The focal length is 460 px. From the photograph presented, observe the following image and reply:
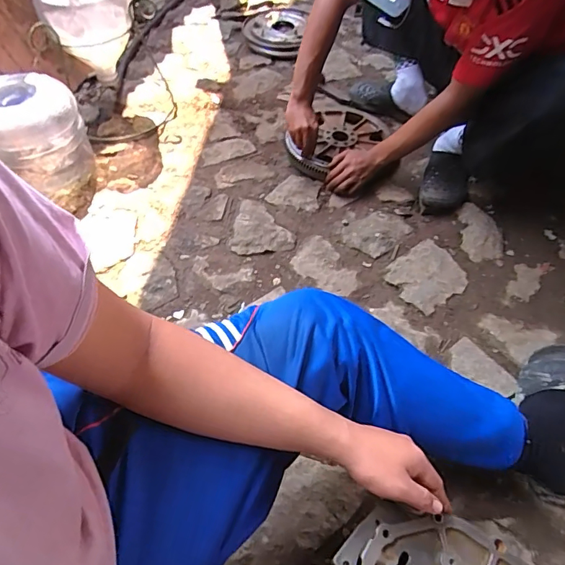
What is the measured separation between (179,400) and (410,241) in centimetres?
81.4

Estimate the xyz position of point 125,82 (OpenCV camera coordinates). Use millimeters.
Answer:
(-541, -690, 1555)

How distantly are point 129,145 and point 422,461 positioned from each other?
3.978ft

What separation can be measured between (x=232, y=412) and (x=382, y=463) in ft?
0.568

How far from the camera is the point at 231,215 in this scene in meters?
1.202

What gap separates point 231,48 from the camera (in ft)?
5.724

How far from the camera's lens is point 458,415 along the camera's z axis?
645 millimetres

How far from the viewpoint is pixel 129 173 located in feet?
4.256

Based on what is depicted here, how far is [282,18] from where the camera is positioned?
5.801 feet

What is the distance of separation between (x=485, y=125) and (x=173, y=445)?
940mm

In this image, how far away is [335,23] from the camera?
1.051 metres

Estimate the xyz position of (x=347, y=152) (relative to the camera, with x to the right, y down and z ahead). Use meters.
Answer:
(0.178, -0.357, 1.236)

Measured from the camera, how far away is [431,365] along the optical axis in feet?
2.267

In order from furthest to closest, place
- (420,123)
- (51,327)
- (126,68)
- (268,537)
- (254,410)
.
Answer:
(126,68) → (420,123) → (268,537) → (254,410) → (51,327)

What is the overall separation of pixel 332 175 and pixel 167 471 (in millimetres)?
938

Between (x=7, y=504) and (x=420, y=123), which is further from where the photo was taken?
(x=420, y=123)

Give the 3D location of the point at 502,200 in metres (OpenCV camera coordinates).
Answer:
(0.588, -0.222, 1.212)

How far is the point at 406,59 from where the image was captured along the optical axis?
129.8cm

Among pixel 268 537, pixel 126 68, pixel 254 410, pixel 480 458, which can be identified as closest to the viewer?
pixel 254 410

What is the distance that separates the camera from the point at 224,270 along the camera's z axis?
109.9cm

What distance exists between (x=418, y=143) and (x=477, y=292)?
15.86 inches

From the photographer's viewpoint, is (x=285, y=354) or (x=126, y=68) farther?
(x=126, y=68)

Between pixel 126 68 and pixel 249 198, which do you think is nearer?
pixel 249 198
